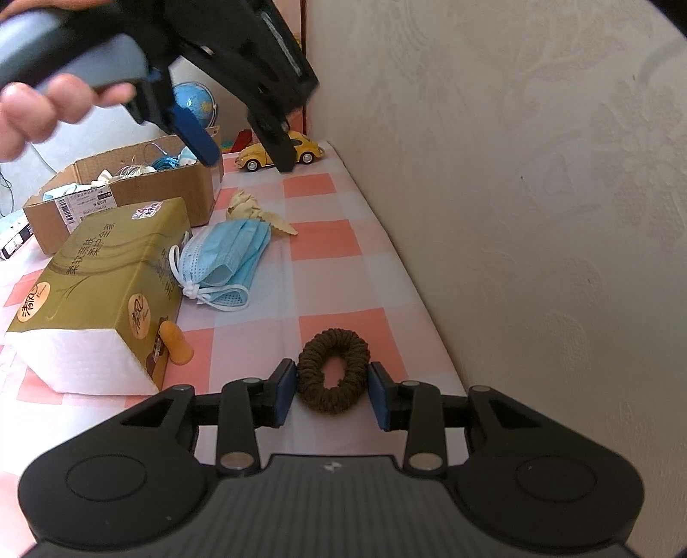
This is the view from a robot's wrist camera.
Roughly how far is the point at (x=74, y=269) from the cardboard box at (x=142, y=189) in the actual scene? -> It's about 13.2 centimetres.
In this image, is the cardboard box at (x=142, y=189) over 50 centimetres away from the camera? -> No.
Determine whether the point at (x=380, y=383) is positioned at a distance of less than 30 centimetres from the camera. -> Yes.
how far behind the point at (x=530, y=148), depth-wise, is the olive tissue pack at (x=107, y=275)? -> Depth difference is 4.1 centimetres.
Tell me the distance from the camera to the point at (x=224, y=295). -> I'd estimate 20.2 centimetres.
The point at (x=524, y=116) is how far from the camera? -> It's 9.7 centimetres away.
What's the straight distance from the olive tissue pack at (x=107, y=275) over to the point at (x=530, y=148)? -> ~20.8 centimetres
